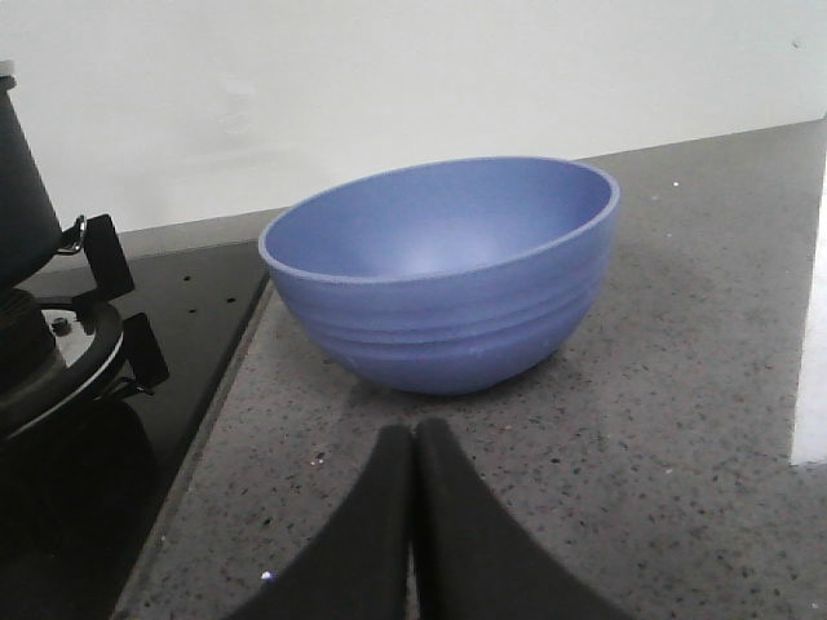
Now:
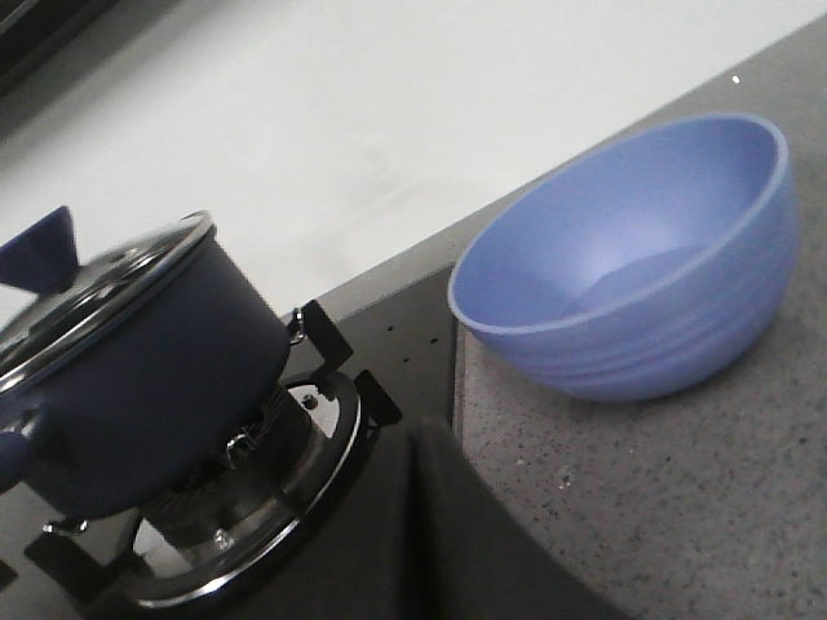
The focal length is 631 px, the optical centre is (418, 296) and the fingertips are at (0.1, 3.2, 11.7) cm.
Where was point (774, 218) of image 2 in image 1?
[591, 247]
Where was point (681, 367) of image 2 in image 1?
[467, 361]
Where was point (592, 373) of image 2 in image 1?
[381, 344]
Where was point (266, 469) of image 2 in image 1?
out of view
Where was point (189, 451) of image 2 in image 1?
out of view
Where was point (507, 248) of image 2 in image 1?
[337, 220]
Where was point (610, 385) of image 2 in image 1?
[395, 362]
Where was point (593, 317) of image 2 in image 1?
[399, 280]
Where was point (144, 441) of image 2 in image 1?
out of view
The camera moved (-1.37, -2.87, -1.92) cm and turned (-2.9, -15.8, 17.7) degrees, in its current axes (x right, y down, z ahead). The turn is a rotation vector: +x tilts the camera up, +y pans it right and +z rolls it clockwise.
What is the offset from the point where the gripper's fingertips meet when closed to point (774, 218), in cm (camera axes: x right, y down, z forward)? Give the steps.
Match in image 1: (591, 247)
Lens distortion: small
Corrected for the turn = (591, 247) rotated by (2.9, 15.8, -17.7) degrees = (765, 121)
Disparity in y = 121 - 218 = -97 px
Pixels from centre = 121 - 296 = -175 px
Depth = (focal length * move down - pixels from centre * move ahead) / disparity = (631 * (-2.87) - (-175) * (-1.92)) / (-97) = (-1810.97 - 336) / (-97) = -2146.97 / (-97) = 22.1 cm
Right of the camera = (x - centre x) * depth / focal length = (774 - 418) * 22.1 / 631 = 12.5 cm
Down from the camera = (y - centre y) * depth / focal length = (218 - 296) * 22.1 / 631 = -2.7 cm
Offset = (right, down, depth) - fingertips = (12.5, -2.7, 22.1) - (0.1, 3.2, 11.7) = (12.4, -5.9, 10.4) cm
Between the fingers? no
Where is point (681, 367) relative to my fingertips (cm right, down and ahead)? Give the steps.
Match in image 1: (467, 361)
Lens distortion: small
Corrected for the turn = (467, 361) rotated by (2.9, 15.8, -17.7) degrees = (661, 285)
Disparity in y = 285 - 367 = -82 px
Pixels from centre = 285 - 296 = -11 px
Depth = (focal length * move down - pixels from centre * move ahead) / disparity = (631 * (-2.87) - (-11) * (-1.92)) / (-82) = (-1810.97 - 21.12) / (-82) = -1832.09 / (-82) = 22.3 cm
Right of the camera = (x - centre x) * depth / focal length = (681 - 418) * 22.3 / 631 = 9.3 cm
Down from the camera = (y - centre y) * depth / focal length = (367 - 296) * 22.3 / 631 = 2.5 cm
Offset = (right, down, depth) - fingertips = (9.3, 2.5, 22.3) - (0.1, 3.2, 11.7) = (9.2, -0.7, 10.6) cm
Between the fingers? no
